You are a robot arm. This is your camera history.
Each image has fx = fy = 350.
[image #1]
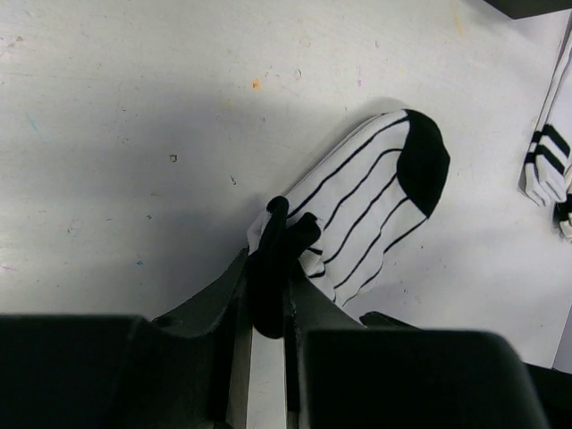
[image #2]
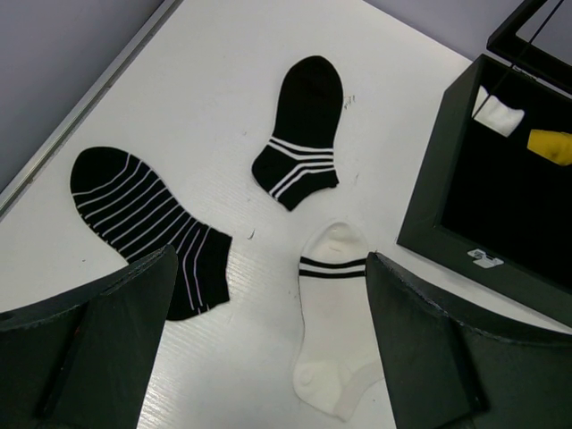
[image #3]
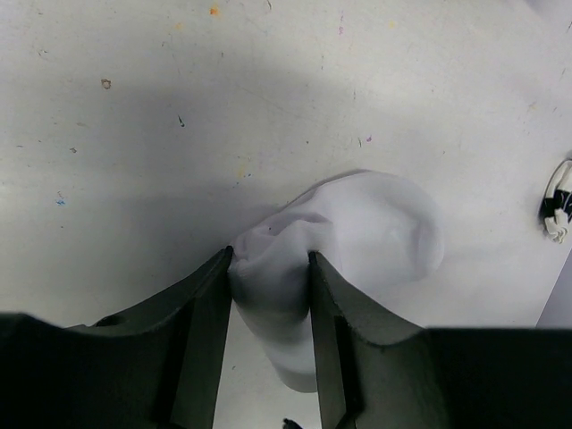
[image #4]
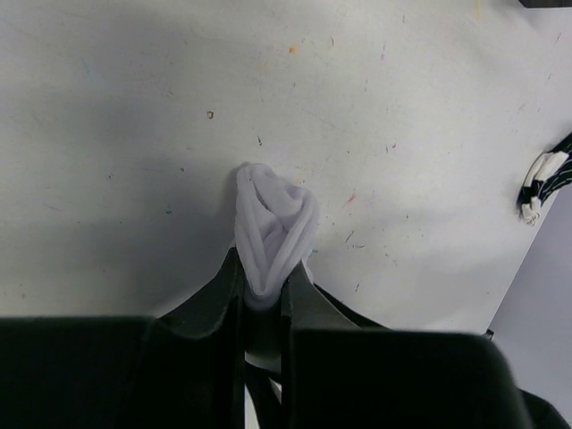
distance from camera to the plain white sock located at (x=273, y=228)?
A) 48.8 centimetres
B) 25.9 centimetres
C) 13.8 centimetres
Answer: C) 13.8 centimetres
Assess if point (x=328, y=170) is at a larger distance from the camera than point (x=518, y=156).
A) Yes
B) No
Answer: B) No
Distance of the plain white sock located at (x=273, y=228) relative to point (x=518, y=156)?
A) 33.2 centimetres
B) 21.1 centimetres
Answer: A) 33.2 centimetres
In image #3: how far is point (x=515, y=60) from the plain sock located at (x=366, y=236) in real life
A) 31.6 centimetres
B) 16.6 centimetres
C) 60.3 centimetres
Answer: B) 16.6 centimetres
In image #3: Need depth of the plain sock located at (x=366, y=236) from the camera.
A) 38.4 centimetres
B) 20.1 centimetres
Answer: B) 20.1 centimetres
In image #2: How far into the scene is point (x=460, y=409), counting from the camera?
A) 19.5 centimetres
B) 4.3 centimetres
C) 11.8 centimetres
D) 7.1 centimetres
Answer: D) 7.1 centimetres
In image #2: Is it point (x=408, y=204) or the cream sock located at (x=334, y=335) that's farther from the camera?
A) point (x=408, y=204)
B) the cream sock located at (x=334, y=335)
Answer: A) point (x=408, y=204)
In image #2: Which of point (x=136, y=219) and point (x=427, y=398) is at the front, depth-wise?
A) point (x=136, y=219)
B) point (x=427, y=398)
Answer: B) point (x=427, y=398)
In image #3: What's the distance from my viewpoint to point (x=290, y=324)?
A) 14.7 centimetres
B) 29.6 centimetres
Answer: A) 14.7 centimetres
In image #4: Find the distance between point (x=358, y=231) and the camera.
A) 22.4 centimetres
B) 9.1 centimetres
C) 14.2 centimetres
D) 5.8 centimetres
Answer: A) 22.4 centimetres
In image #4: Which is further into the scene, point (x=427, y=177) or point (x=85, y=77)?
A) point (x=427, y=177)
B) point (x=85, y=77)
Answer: A) point (x=427, y=177)
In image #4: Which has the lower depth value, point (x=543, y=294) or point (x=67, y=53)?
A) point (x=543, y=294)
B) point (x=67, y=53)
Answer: B) point (x=67, y=53)
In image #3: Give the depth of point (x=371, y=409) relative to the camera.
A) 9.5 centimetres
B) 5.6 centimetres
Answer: B) 5.6 centimetres
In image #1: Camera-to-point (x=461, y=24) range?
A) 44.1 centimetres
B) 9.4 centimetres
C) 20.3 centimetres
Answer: C) 20.3 centimetres
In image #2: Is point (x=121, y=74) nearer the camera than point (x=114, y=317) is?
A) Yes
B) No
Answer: B) No
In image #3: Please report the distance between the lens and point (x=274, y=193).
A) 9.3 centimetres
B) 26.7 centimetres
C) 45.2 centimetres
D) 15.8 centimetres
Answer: D) 15.8 centimetres
